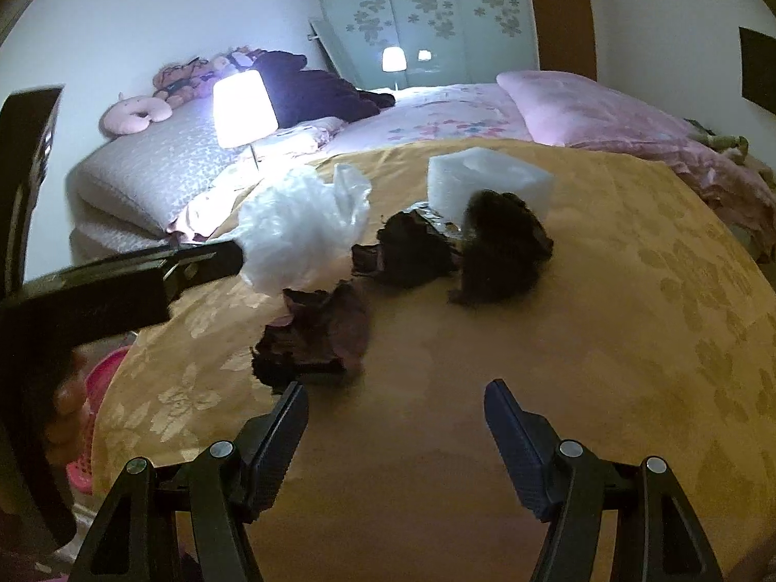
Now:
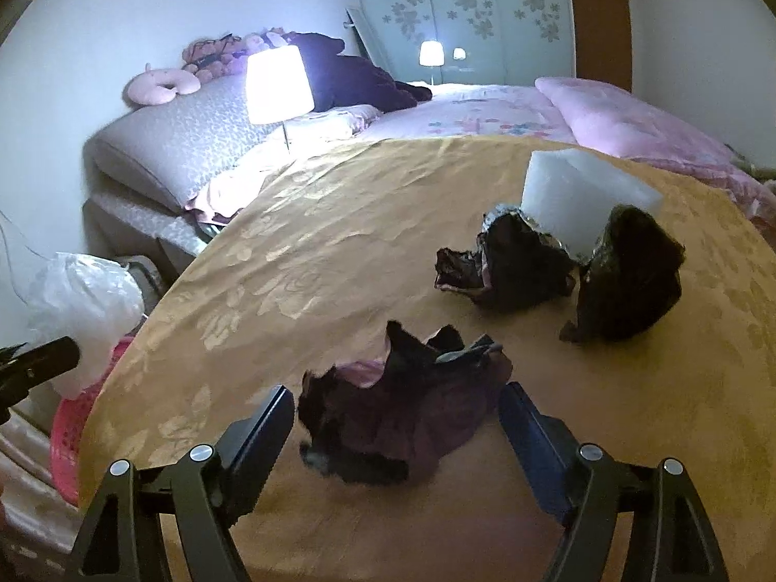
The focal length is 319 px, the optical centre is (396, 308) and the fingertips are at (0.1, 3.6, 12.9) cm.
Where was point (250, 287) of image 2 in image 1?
[223, 289]
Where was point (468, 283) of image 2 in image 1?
[370, 268]
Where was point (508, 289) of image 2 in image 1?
[400, 269]
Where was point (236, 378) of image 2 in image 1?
[213, 354]
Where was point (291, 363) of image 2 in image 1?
[251, 340]
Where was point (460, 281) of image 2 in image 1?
[365, 268]
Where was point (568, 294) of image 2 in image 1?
[457, 268]
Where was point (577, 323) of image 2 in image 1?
[462, 289]
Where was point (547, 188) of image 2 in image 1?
[443, 186]
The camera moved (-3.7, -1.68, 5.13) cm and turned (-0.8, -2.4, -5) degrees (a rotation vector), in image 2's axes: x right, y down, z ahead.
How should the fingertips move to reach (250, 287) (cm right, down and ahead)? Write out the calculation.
Same point in image 1: (223, 289)
Lens distortion: too large to triangulate
Estimated depth ~ 18.9 cm
Right of the camera ~ -9.4 cm
Down from the camera ~ -1.3 cm
Offset = (right, down, depth) - fingertips = (-9.4, -1.3, 18.9) - (0.1, 3.6, 12.9) = (-9.5, -4.9, 6.0) cm
Between the fingers? no
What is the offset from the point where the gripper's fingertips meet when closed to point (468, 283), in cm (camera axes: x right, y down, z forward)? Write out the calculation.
Same point in image 1: (370, 268)
Lens distortion: small
Without the rotation = (370, 268) rotated by (0.8, 2.4, 5) degrees = (387, 262)
Disparity in x = 387 - 468 = -81 px
Pixels from centre = 387 - 396 = -9 px
Depth = (focal length * move right - pixels from centre * move ahead) / disparity = (319 * (-3.7) - (-9) * 5.13) / (-81) = (-1180.3 - (-46.17)) / (-81) = -1134.13 / (-81) = 14.0 cm
Right of the camera = (x - centre x) * depth / focal length = (468 - 396) * 14.0 / 319 = 3.2 cm
Down from the camera = (y - centre y) * depth / focal length = (283 - 308) * 14.0 / 319 = -1.1 cm
Offset = (right, down, depth) - fingertips = (3.2, -1.1, 14.0) - (0.1, 3.6, 12.9) = (3.1, -4.7, 1.1) cm
Between the fingers? no
